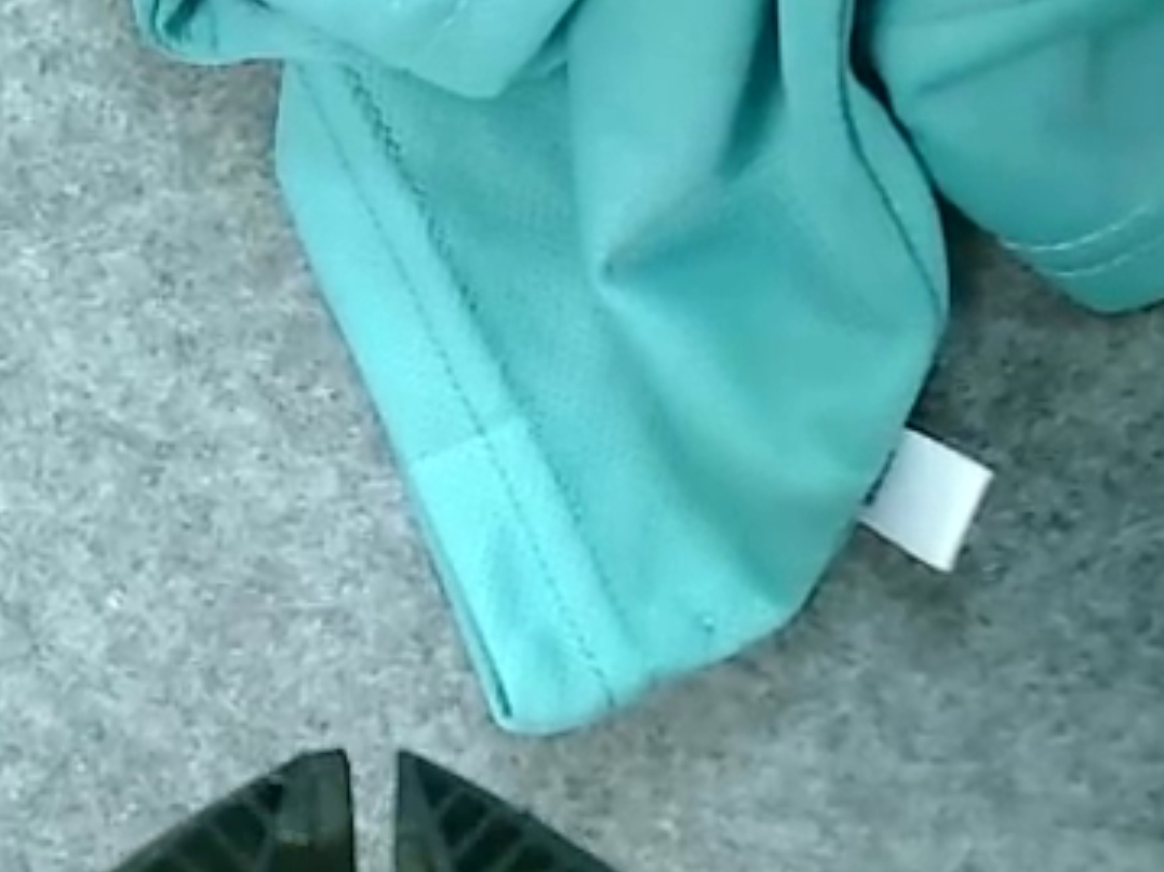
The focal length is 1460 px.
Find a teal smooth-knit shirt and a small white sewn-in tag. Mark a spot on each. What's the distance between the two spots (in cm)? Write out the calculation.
Teal smooth-knit shirt: pixel (698, 251), depth ≈ 17.8 cm
Small white sewn-in tag: pixel (925, 504), depth ≈ 17.7 cm
Difference in the image plane ≈ 4.1 cm
Depth difference = 17.8 − 17.7 = 0.1 cm
Total distance = √(difference in the image plane² + depth difference²) = √(4.1² + 0.1²) = 4.1 cm
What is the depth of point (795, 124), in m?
0.160
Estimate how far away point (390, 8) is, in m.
0.162
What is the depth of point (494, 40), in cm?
16.2
